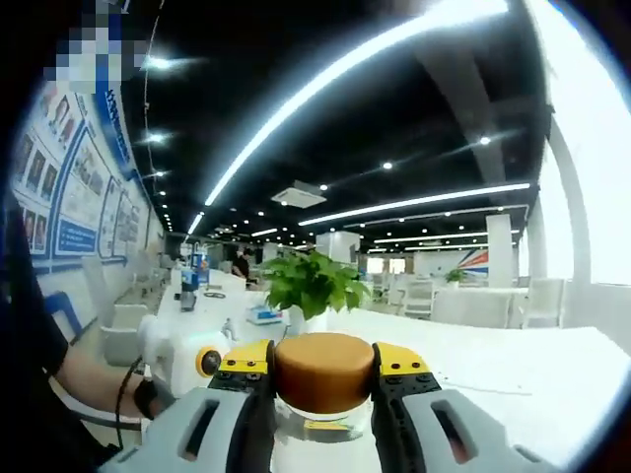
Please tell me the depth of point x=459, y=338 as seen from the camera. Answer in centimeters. 64.5 centimeters.
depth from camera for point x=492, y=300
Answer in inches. 31.3 inches.
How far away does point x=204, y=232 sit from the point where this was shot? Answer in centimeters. 534.9 centimeters.
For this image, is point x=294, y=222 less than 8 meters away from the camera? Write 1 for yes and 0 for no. 1
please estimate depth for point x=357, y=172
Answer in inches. 138.1 inches.
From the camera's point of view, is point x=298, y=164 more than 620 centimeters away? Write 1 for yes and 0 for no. 0
